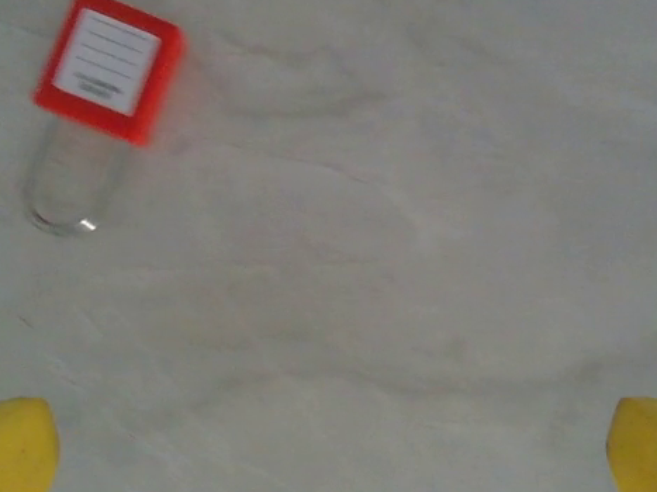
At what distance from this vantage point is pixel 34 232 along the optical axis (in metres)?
0.209

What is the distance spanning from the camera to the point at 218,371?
0.221 metres

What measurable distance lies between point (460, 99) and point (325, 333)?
11.3cm

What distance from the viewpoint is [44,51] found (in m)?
0.207

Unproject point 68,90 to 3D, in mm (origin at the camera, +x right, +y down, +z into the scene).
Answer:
(-91, -54, 190)

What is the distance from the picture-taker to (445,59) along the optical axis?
0.749ft

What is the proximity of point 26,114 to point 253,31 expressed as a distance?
0.093 m

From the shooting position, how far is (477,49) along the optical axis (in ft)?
0.754

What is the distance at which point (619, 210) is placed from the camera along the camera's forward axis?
242mm

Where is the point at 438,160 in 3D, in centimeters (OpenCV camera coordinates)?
(4.6, -3.6, 23.0)

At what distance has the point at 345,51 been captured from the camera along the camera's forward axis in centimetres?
22.2

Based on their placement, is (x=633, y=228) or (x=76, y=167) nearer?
(x=76, y=167)

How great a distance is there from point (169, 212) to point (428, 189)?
0.105 meters

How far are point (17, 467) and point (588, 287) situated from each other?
225 mm

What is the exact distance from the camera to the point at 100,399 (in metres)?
0.215

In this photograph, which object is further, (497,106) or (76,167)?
(497,106)

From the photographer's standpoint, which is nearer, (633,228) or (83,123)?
(83,123)

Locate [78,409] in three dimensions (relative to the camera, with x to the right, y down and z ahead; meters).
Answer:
(-0.096, 0.063, 0.214)

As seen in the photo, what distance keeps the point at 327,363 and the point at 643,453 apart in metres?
0.150

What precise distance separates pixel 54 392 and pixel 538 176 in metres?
0.215

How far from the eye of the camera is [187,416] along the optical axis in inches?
8.67
